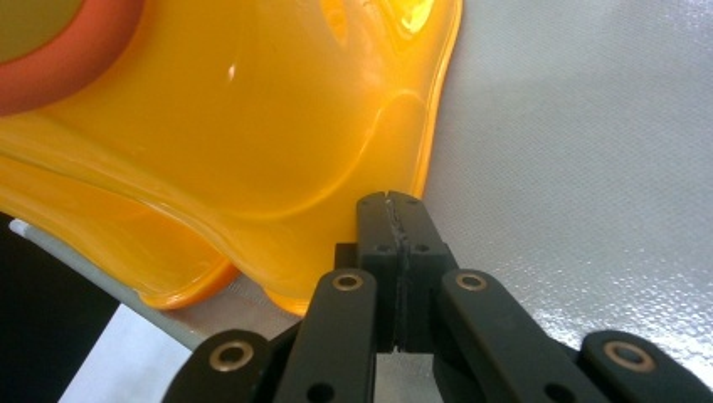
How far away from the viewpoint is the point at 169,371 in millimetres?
396

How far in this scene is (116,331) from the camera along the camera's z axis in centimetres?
47.0

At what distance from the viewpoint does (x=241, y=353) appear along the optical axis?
58 mm

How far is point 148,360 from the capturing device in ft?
1.374

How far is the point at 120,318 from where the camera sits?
480 millimetres

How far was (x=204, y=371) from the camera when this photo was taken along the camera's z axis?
0.172 feet

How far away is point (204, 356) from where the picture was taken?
55 mm

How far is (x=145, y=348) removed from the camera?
430 millimetres
